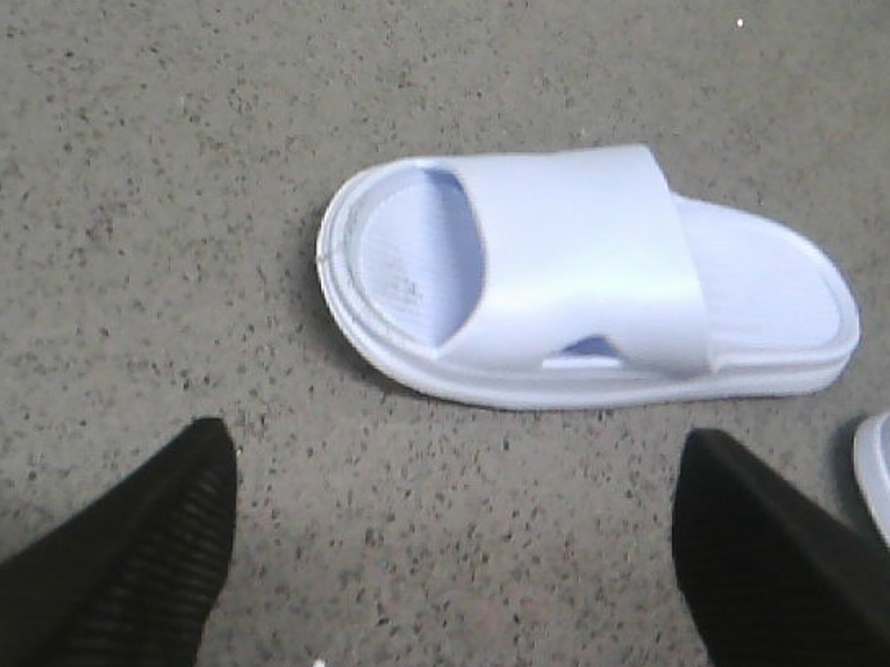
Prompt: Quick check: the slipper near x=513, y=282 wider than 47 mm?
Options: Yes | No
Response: Yes

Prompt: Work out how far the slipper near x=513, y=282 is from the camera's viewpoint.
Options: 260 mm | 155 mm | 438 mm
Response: 260 mm

